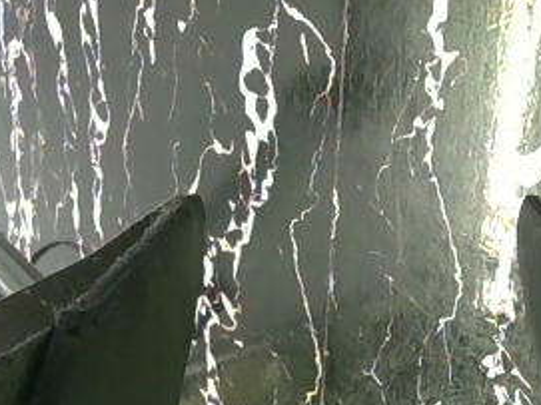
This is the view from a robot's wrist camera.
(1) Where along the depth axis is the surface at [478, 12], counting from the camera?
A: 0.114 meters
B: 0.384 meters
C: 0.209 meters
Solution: C
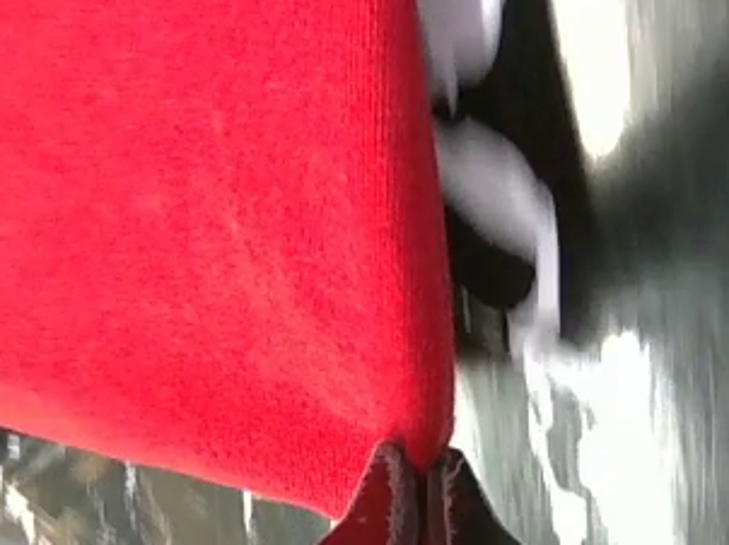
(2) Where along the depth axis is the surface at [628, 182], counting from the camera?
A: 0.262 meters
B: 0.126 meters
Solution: B
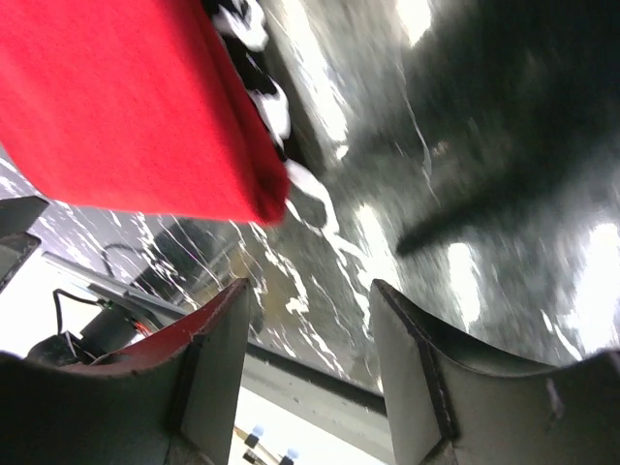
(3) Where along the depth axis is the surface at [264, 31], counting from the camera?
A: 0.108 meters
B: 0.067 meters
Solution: A
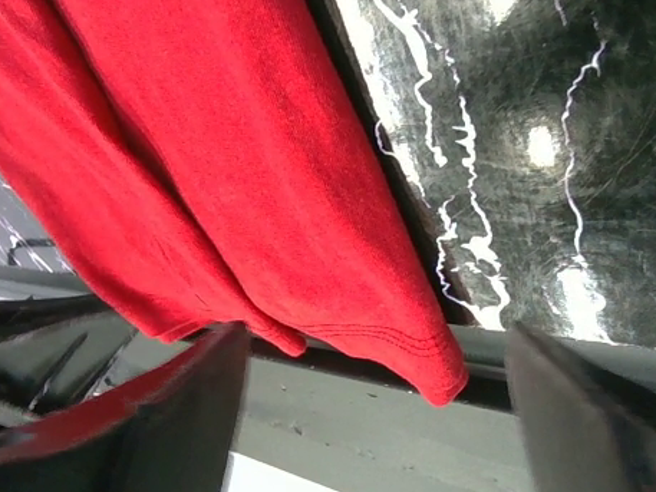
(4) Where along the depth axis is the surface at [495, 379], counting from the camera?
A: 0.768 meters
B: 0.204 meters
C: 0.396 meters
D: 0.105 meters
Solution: B
